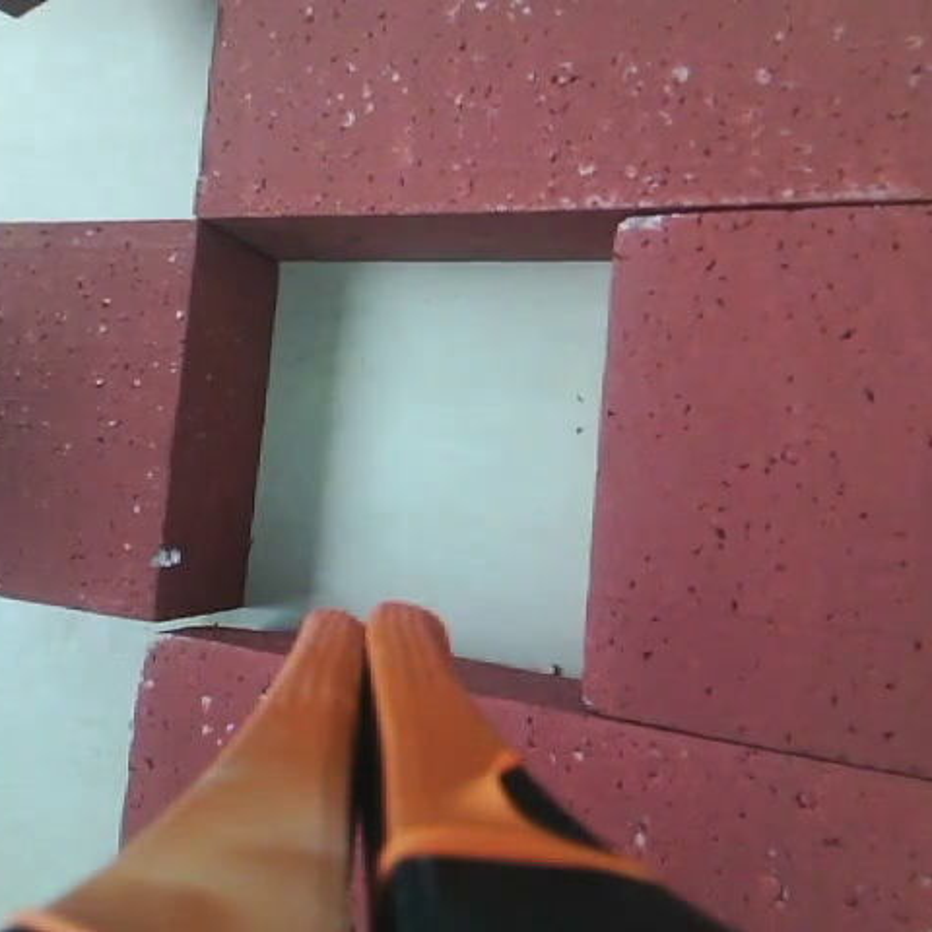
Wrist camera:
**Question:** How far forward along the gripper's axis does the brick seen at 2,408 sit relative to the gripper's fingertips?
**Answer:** 19.0 cm.

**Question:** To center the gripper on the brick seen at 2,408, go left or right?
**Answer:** Going by the photo, left.

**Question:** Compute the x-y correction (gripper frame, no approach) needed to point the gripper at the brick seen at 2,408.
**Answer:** The gripper should go 11.6 cm to the left and 3.0 cm down.

